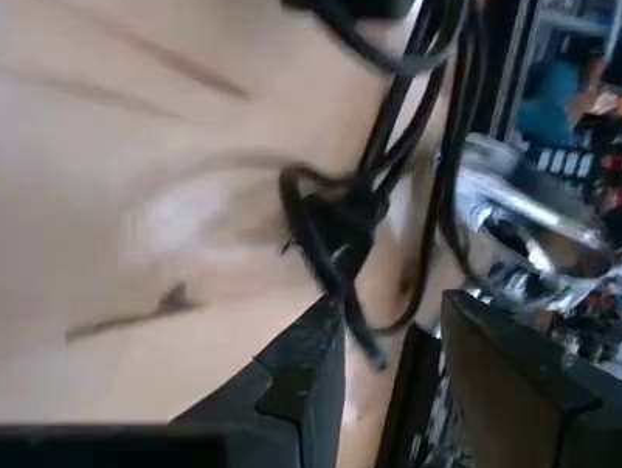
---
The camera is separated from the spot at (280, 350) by 3.0 in.
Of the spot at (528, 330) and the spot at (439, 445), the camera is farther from the spot at (439, 445).
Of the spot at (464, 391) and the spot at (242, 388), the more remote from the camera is the spot at (464, 391).
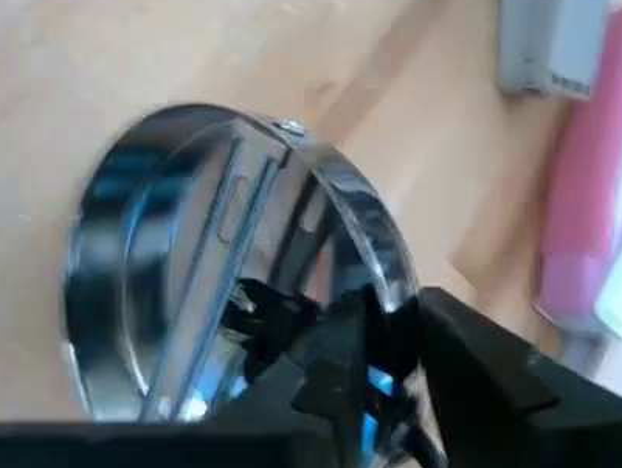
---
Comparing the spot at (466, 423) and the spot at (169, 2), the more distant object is the spot at (169, 2).
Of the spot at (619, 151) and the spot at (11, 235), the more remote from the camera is the spot at (619, 151).
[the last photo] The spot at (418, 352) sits 4.0 in from the camera.
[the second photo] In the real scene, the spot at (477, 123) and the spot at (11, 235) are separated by 7.5 in, point to point.
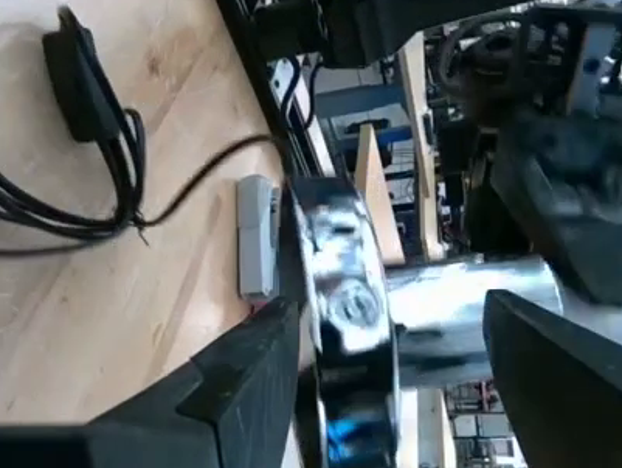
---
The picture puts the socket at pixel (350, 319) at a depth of 4.9 in.
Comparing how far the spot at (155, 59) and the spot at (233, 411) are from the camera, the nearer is the spot at (233, 411).
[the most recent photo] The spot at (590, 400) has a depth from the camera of 2.6 in.
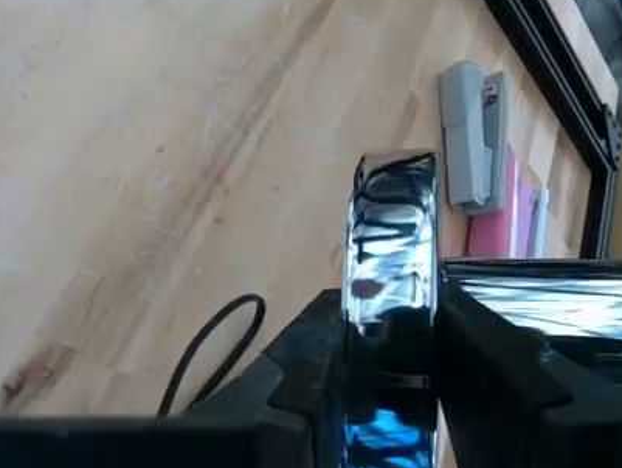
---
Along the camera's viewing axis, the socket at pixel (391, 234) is 3.7 in out.
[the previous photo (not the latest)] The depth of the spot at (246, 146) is 20.1 in.
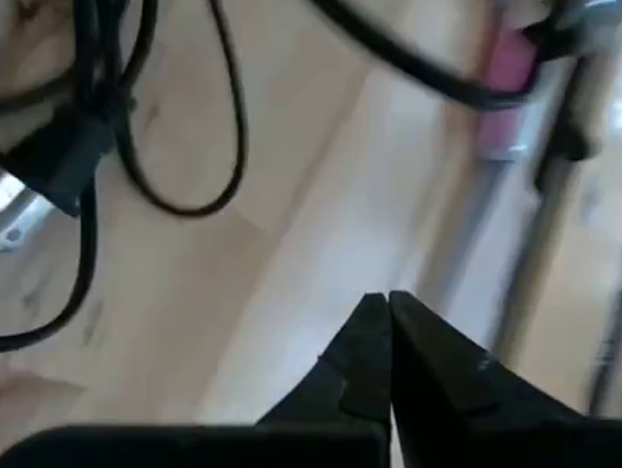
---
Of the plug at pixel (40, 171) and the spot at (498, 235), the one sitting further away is the spot at (498, 235).
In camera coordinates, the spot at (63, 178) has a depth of 6.0 in.
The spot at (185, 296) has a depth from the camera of 7.8 in.
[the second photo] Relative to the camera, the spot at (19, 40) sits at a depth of 5.6 in.
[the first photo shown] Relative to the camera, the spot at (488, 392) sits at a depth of 3.1 in.
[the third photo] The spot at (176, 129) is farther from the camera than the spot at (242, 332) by 12.2 in.
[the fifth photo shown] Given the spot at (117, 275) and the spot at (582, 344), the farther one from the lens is the spot at (582, 344).
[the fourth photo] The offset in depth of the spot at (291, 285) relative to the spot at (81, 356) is 2.9 in.
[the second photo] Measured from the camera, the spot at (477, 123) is 9.1 in away.
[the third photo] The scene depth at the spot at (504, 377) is 3.6 in.
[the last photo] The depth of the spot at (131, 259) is 6.9 in.
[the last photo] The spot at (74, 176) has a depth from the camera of 6.1 in.
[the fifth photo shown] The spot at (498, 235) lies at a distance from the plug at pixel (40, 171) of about 14.0 in.
